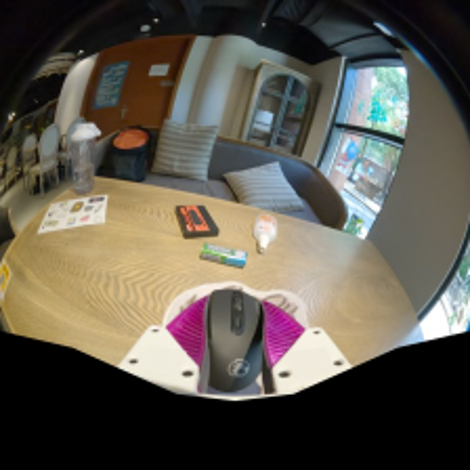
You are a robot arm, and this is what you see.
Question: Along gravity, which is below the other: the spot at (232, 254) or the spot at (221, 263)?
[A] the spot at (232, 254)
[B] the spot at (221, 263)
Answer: B

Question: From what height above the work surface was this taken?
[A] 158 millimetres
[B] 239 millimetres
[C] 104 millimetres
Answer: B

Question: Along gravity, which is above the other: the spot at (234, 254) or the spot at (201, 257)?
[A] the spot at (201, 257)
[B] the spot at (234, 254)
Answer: B

